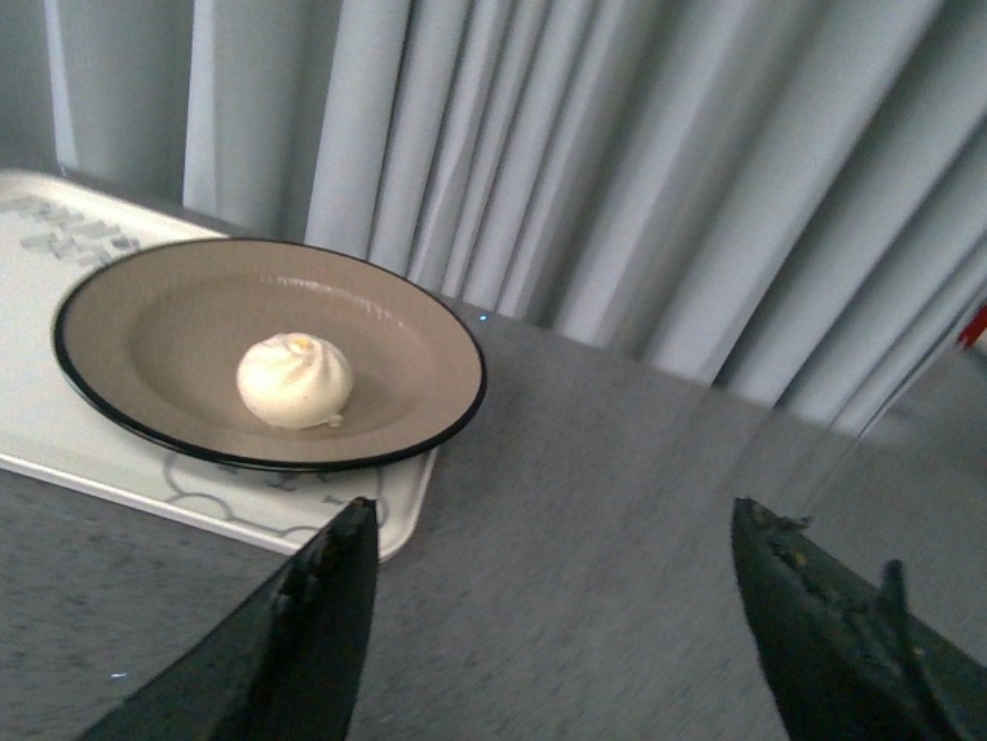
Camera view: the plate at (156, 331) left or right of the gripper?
The answer is left.
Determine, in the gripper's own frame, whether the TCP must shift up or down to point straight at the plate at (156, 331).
Move down.
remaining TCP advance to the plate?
About 243 millimeters.
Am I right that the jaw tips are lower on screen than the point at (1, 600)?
No.
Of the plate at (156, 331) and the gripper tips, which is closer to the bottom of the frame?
The gripper tips are closer to the bottom edge than the plate at (156, 331).
